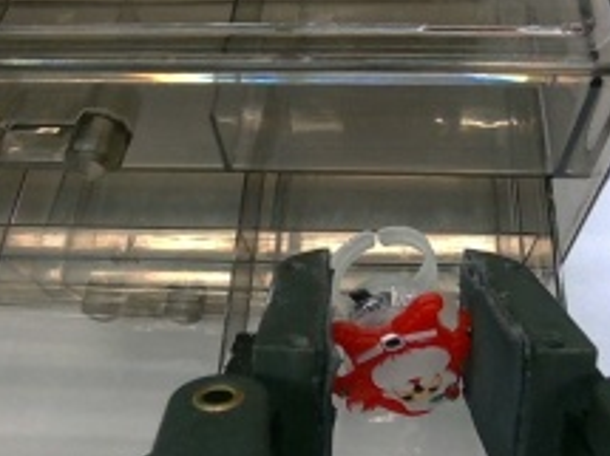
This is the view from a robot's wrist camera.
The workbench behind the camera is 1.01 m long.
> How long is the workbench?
1.01 m
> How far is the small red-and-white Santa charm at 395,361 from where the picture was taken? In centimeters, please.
About 8.9 centimetres.
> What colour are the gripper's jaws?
The jaws are dark, a greenish black.
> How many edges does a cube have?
A cube has twelve edges.
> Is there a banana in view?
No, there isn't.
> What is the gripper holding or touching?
A small Santa ring.
